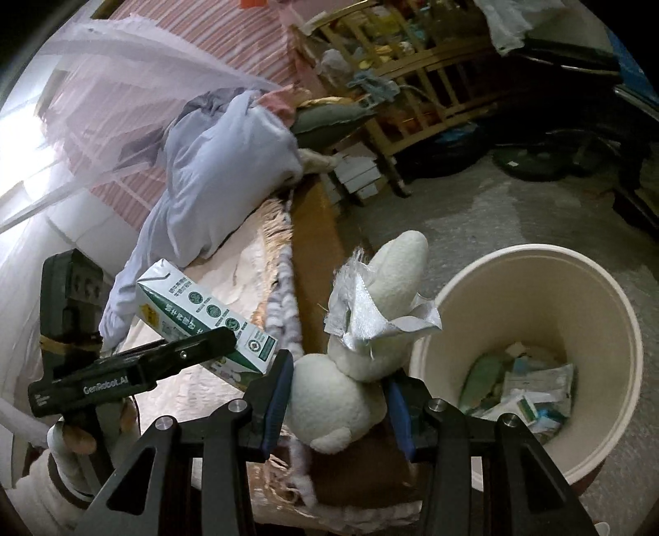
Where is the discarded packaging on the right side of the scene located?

Inside the round bin

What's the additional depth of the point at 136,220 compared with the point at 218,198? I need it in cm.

105.2 cm.

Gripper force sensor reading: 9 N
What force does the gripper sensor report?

9 N

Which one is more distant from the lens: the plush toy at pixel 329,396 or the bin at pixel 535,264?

The bin.

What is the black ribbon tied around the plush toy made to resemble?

The ribbon tied around the plush toy is white or silvery, not black.

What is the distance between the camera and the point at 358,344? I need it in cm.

9.1 cm.

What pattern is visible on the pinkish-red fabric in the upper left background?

Striped

